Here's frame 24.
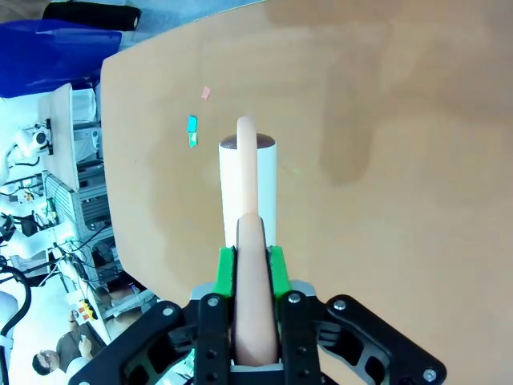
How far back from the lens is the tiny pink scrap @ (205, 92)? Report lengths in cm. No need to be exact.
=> The camera sees the tiny pink scrap @ (205, 92) at a depth of 43 cm.
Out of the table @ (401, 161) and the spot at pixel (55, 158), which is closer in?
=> Of the table @ (401, 161) and the spot at pixel (55, 158), the shallower in depth is the table @ (401, 161).
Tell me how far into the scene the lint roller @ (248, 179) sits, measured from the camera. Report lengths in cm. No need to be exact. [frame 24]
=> The lint roller @ (248, 179) lies at roughly 18 cm from the camera.
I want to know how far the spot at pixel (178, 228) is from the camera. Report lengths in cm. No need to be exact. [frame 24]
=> The camera sees the spot at pixel (178, 228) at a depth of 55 cm.
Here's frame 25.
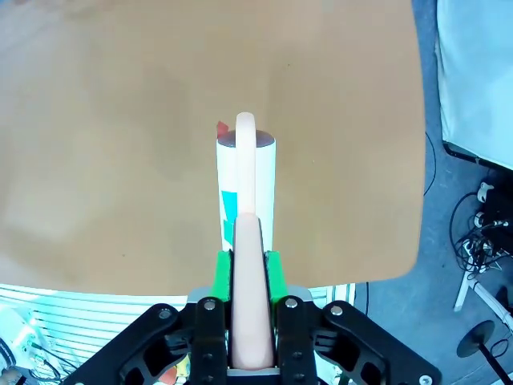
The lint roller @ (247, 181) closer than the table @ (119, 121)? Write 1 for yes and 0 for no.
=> 1
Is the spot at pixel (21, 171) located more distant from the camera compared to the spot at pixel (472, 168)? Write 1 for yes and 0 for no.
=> 0
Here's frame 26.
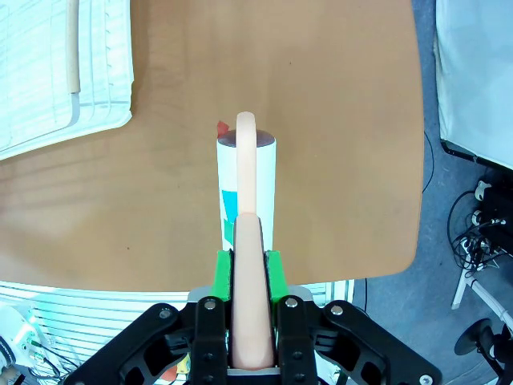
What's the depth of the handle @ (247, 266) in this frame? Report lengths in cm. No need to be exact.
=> The distance from the camera to the handle @ (247, 266) comes out to 14 cm.
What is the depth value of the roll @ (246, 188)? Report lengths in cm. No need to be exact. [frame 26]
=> The depth of the roll @ (246, 188) is 17 cm.
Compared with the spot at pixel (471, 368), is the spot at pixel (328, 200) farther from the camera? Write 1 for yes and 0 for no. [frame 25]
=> 0
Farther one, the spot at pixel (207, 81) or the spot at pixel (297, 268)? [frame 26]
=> Of the spot at pixel (207, 81) and the spot at pixel (297, 268), the one farther from the camera is the spot at pixel (297, 268).
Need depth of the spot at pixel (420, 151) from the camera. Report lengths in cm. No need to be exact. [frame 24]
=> The distance between the lens and the spot at pixel (420, 151) is 26 cm.
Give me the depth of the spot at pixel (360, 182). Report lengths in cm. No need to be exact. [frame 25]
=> Looking through the camera, the spot at pixel (360, 182) is about 39 cm away.
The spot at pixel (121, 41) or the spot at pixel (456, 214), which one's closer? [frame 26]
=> Between the spot at pixel (456, 214) and the spot at pixel (121, 41), the one that comes first in depth is the spot at pixel (121, 41).
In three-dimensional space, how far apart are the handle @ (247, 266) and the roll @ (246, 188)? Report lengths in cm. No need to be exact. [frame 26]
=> Measured point to point, the handle @ (247, 266) and the roll @ (246, 188) are 5 cm apart.
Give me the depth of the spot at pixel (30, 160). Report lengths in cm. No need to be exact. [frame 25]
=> Measured from the camera, the spot at pixel (30, 160) is 39 cm away.
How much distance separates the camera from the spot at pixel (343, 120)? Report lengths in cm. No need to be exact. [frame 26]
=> Seen from the camera, the spot at pixel (343, 120) lies at a depth of 37 cm.
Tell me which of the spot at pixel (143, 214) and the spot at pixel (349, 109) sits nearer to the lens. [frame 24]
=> Of the spot at pixel (143, 214) and the spot at pixel (349, 109), the camera is closer to the spot at pixel (349, 109).
